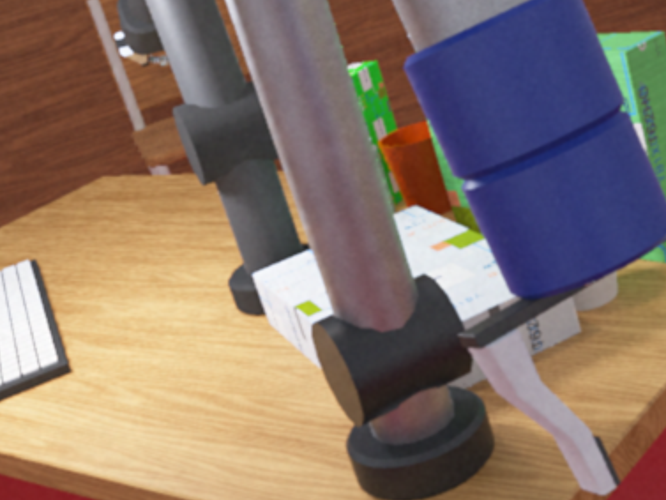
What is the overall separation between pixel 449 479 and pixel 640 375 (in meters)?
0.177

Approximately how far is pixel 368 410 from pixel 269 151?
453mm

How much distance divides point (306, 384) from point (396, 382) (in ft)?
0.851

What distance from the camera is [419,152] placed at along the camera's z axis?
1297 millimetres

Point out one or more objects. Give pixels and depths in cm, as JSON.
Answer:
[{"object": "cup", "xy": [416, 168], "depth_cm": 130.6}]

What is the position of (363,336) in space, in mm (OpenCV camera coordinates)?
(20, 57, 778)

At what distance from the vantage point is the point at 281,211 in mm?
1202

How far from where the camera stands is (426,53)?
435 millimetres

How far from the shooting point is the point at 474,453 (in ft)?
2.636

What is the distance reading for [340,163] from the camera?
0.746m

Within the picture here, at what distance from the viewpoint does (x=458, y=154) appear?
0.445 metres

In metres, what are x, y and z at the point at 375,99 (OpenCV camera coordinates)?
(0.050, -0.178, 1.386)

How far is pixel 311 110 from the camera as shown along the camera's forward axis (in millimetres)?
734

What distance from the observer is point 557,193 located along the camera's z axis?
0.427 metres

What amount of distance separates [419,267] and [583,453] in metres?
0.600
